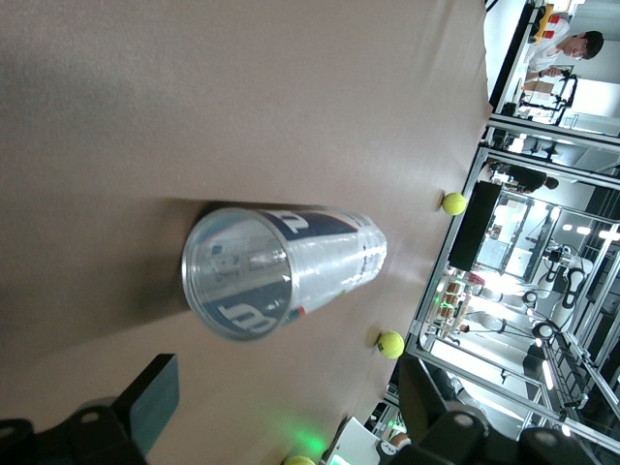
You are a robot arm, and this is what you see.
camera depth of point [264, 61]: 0.228 meters
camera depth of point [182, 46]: 0.174 meters
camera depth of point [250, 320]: 0.220 meters
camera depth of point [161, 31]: 0.162 meters
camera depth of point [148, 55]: 0.160 meters
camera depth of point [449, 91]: 0.706 meters
